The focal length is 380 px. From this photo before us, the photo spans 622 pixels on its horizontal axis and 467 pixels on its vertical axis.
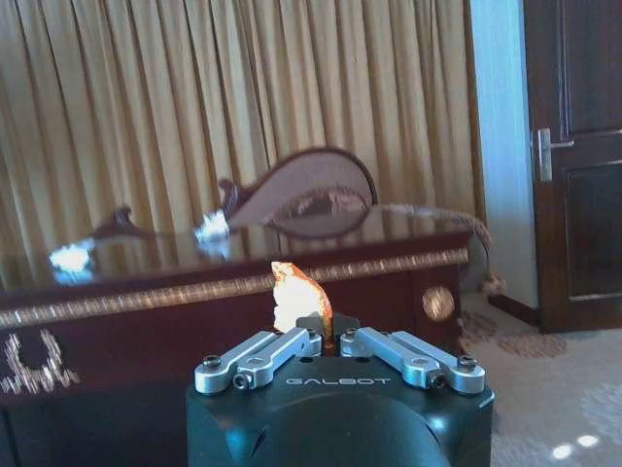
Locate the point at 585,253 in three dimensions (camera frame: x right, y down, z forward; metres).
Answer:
(1.346, 0.086, 1.817)

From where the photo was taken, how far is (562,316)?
188.4 centimetres

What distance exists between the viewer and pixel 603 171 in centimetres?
174.6

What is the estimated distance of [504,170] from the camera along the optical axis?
6.824ft

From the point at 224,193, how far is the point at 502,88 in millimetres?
1583

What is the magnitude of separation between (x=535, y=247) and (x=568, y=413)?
0.83m

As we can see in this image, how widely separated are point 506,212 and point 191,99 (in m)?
2.05

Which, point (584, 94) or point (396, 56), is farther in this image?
point (396, 56)

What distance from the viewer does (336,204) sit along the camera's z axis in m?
1.82

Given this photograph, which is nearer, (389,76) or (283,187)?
(283,187)

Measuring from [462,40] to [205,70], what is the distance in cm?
175.9

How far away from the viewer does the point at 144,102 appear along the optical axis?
247.9cm

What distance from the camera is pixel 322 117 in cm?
259.9

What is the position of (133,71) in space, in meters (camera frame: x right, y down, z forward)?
(-1.116, -1.059, 2.432)

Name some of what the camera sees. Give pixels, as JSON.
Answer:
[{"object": "yellowish crumpled scrap", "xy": [299, 297]}]

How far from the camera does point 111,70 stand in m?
2.42

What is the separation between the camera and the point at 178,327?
0.50 m
